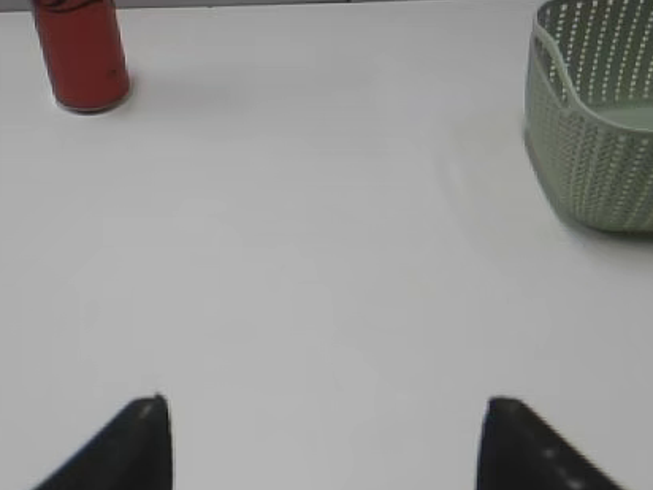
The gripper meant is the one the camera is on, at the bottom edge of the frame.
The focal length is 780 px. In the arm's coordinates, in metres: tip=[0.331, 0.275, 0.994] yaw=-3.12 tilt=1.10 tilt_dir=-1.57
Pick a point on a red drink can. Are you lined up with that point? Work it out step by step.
Red drink can: at (68, 0)
Spot straight below the gripper: below the picture
Gap right in the picture ≈ -0.150 m
Gap up in the picture ≈ 0.393 m
Picture right, in the arm's axes = (cos(yaw), sin(yaw)) = (cos(-3.12), sin(-3.12)) = (-1.000, -0.022)
Picture up, in the arm's axes = (-sin(yaw), cos(yaw)) = (0.022, -1.000)
Move = gap right * picture right + gap up * picture up = -0.150 * (-1.000, -0.022) + 0.393 * (0.022, -1.000) = (0.159, -0.390) m
Target = tip + move = (0.331, 0.275) + (0.159, -0.390) = (0.490, -0.115) m
Length of the move = sqrt(0.159^2 + (-0.390)^2) = 0.421 m
Lined up (within 0.02 m)? 0.421 >= 0.02, so no
